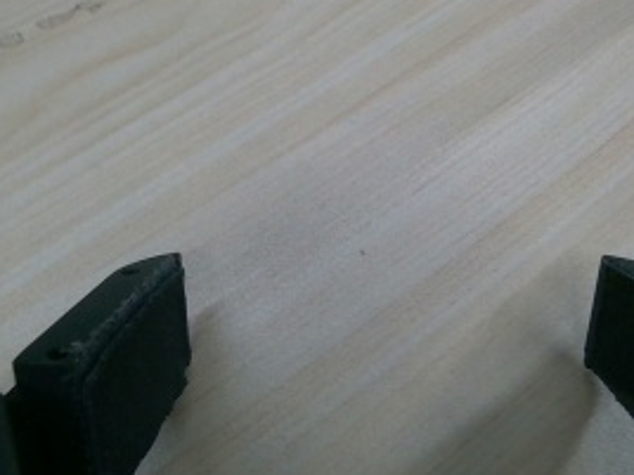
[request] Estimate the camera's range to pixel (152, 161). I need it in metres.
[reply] 0.128 m, roughly.
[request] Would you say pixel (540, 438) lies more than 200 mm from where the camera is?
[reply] No.
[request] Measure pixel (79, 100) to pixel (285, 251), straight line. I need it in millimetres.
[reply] Looks like 70 mm.
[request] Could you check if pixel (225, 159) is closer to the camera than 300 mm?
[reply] Yes.
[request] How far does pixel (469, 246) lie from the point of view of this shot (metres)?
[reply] Depth: 0.116 m.
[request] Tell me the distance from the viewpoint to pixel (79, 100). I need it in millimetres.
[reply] It's roughly 137 mm from the lens.
